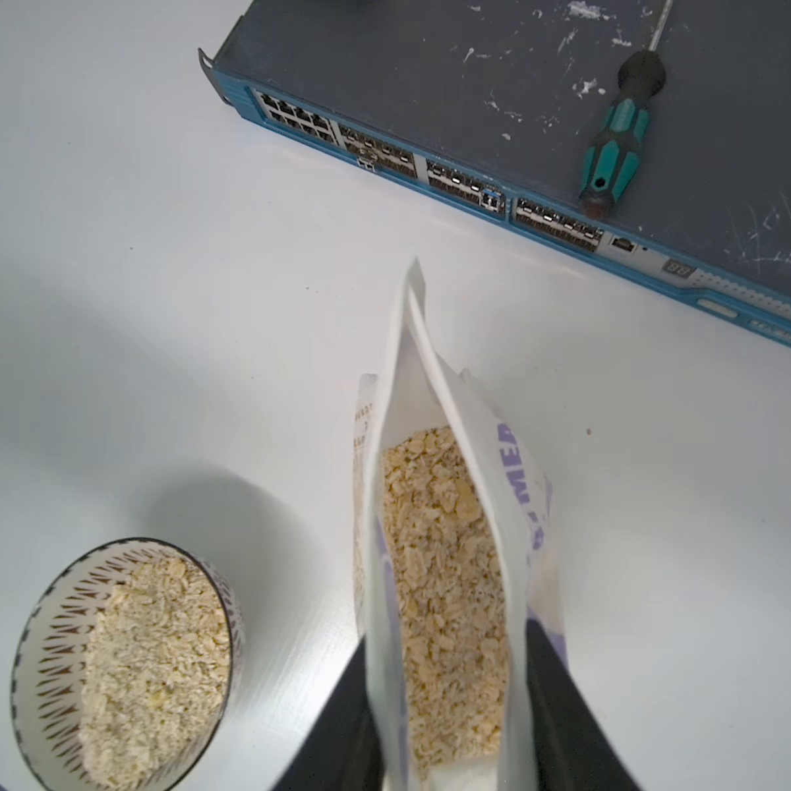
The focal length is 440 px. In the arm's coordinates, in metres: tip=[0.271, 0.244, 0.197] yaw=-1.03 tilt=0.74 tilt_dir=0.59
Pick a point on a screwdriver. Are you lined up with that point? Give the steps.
Screwdriver: at (613, 147)
Going straight down, the gripper lands at: (467, 564)
Gap right in the image ≈ 0.082 m
Gap up in the image ≈ 0.208 m
Image right, in the arm's axes = (cos(yaw), sin(yaw)) = (cos(-1.03), sin(-1.03)) = (0.515, -0.857)
Image up, in the arm's axes = (-sin(yaw), cos(yaw)) = (0.857, 0.515)
Move = gap right × image right + gap up × image up = 0.082 × (0.515, -0.857) + 0.208 × (0.857, 0.515) = (0.220, 0.037) m
New position = tip + move = (0.271, 0.244) + (0.220, 0.037) = (0.491, 0.281) m
Length of the move = √(0.220² + 0.037²) = 0.223 m
Lined up (within 0.02 m)? 0.223 ≥ 0.02, so no
